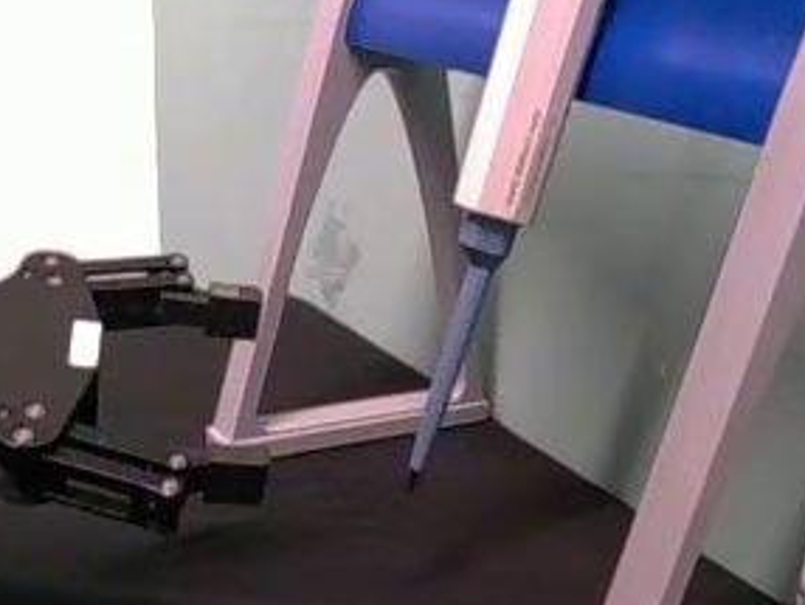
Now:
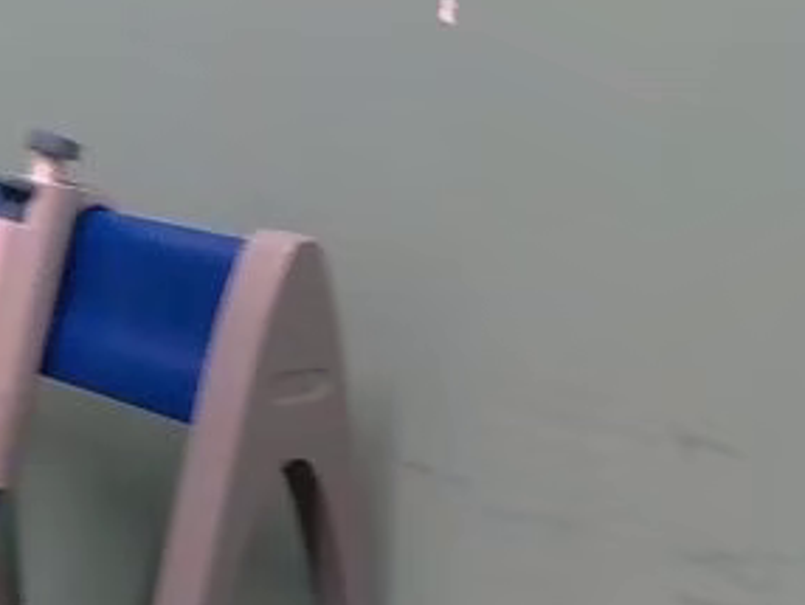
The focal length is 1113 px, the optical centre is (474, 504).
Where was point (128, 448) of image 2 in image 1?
[630, 226]
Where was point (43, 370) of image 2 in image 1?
[580, 93]
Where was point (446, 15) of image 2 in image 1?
out of view
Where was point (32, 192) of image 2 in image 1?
out of view
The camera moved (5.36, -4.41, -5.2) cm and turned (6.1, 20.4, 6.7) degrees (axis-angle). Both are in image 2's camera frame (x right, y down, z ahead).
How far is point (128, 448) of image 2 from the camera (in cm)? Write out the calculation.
In image 1: (630, 226)
Lens distortion: small
Corrected for the turn = (630, 226) rotated by (-6.1, -20.4, -6.7) degrees = (203, 353)
Parallax in y = 353 - 448 = -95 px
Pixels from centre = 353 - 504 = -151 px
Depth = (focal length * move down - pixels from centre * move ahead) / parallax = (1113 * (-4.41) - (-151) * (-5.2)) / (-95) = (-4908.33 - 785.2) / (-95) = -5693.53 / (-95) = 59.9 cm
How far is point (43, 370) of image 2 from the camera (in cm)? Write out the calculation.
In image 1: (580, 93)
Lens distortion: small
Corrected for the turn = (580, 93) rotated by (-6.1, -20.4, -6.7) degrees = (137, 225)
Parallax in y = 225 - 370 = -145 px
Pixels from centre = 225 - 504 = -279 px
Depth = (focal length * move down - pixels from centre * move ahead) / parallax = (1113 * (-4.41) - (-279) * (-5.2)) / (-145) = (-4908.33 - 1450.8) / (-145) = -6359.13 / (-145) = 43.9 cm
